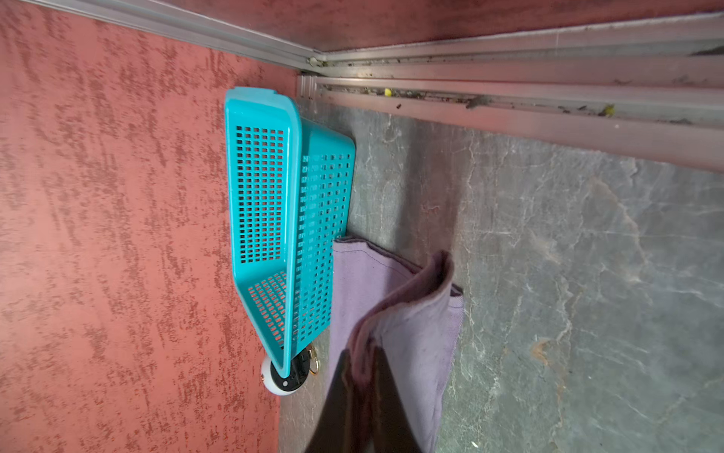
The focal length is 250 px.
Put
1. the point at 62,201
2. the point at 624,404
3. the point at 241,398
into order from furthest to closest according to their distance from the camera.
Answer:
the point at 241,398, the point at 62,201, the point at 624,404

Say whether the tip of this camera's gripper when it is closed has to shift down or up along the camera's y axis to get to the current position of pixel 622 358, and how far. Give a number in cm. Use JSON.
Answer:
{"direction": "down", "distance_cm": 3.1}

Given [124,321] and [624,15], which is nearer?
[624,15]

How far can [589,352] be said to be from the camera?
0.574 ft

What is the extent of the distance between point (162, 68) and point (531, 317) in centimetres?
51.9

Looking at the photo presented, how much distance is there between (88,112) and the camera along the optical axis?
1.078 ft

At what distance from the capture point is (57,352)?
0.39 meters

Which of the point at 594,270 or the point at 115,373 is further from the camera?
the point at 115,373

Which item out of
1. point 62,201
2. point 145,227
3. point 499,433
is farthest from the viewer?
point 145,227

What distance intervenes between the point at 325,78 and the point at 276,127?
118 mm

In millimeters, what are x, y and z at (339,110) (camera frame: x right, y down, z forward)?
(-24, -145, 353)

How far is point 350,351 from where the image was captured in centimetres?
9.0

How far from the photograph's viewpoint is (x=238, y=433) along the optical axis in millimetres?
722

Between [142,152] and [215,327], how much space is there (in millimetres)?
357

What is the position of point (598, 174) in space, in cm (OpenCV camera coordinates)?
(15.3, -2.8, 16.0)

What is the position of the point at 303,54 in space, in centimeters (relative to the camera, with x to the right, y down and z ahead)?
(-9.3, -26.7, 43.6)

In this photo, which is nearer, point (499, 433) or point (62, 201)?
point (499, 433)

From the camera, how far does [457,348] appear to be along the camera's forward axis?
0.26 metres

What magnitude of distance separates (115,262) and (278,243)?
258 millimetres

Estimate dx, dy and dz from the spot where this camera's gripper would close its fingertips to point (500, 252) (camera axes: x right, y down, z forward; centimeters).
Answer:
(11.9, -2.7, 11.7)

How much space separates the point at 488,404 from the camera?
0.783ft

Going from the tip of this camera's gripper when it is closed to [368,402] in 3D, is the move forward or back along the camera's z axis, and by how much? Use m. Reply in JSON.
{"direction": "back", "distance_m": 0.020}

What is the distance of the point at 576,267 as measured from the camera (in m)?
0.17

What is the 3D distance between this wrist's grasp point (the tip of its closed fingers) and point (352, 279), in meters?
0.26

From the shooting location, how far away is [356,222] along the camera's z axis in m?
0.36

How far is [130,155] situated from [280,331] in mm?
334

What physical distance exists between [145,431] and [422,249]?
2.280 feet
